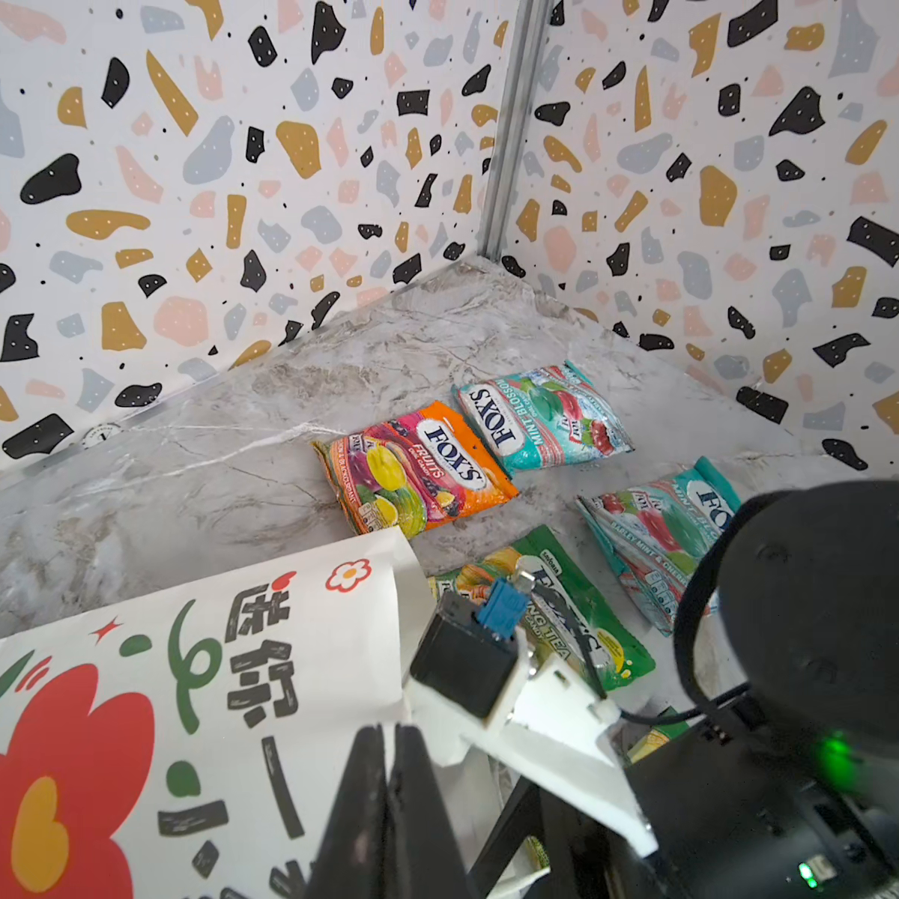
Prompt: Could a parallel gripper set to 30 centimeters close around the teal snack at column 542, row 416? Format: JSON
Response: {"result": true}

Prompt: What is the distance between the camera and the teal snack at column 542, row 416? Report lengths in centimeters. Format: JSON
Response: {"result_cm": 50.5}

